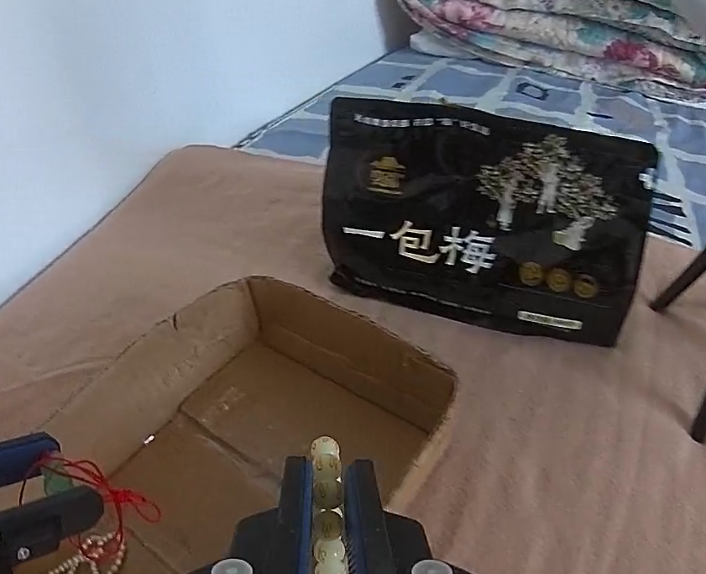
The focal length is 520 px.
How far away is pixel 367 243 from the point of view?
0.382m

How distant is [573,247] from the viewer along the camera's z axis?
1.079 ft

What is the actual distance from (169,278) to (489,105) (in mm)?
582

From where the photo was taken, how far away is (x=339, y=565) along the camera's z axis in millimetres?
110

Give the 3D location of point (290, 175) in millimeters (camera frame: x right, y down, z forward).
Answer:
(-68, -125, 563)

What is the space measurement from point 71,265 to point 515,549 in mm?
459

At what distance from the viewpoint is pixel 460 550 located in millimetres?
245

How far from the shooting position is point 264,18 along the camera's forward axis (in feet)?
2.272

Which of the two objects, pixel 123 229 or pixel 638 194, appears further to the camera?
pixel 123 229

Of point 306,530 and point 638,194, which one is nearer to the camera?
point 306,530

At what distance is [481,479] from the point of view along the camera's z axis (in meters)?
0.279

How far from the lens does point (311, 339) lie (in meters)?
0.333

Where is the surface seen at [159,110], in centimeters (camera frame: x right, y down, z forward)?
(-23.1, -21.9, 57.2)

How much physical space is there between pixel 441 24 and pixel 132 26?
2.219 feet

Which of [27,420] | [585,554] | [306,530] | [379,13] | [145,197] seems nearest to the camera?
[306,530]

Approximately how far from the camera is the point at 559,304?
344 millimetres

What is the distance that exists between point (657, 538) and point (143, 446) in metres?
0.322

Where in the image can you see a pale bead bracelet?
[327, 527]
